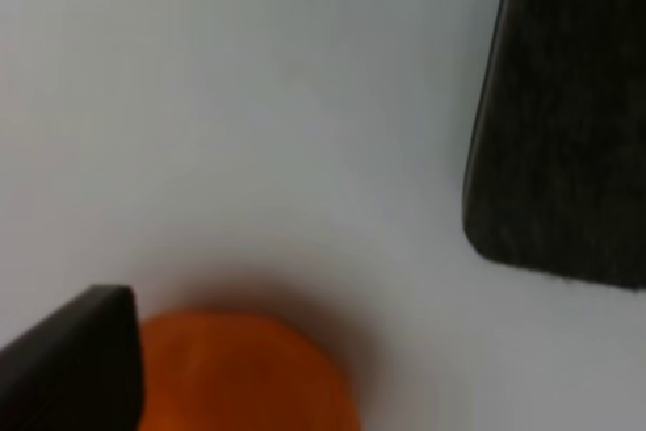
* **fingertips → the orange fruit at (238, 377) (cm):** 7.8
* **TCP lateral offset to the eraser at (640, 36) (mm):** right by 46
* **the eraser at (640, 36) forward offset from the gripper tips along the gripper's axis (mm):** 60
